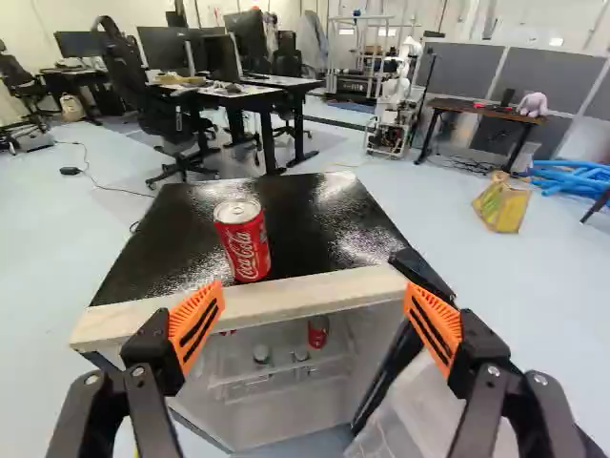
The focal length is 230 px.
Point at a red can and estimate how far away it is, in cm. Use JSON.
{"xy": [243, 241], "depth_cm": 26.9}
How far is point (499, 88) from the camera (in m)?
2.49
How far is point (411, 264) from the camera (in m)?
0.33
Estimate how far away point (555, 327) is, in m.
1.14
